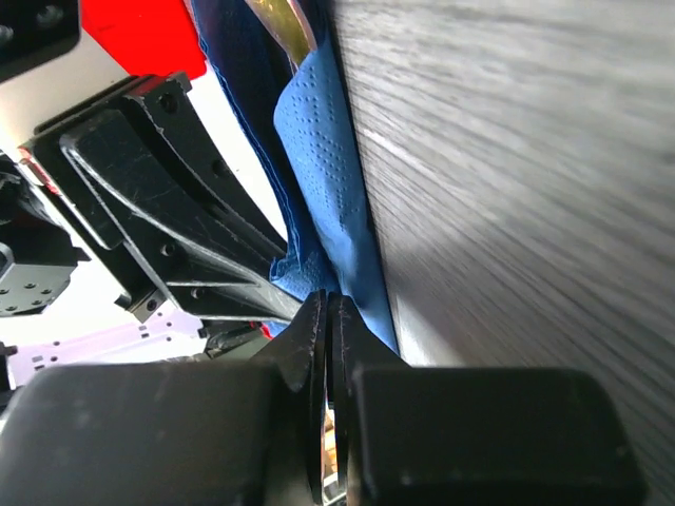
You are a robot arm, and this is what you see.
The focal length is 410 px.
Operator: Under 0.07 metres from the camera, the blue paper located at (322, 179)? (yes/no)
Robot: No.
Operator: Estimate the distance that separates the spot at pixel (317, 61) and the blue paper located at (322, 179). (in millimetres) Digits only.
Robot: 30
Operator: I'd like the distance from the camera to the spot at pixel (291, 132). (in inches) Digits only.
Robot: 4.1
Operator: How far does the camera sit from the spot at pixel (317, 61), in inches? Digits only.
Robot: 3.5
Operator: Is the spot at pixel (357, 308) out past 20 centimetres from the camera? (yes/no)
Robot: No.
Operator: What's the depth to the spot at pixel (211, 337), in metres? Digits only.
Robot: 0.517
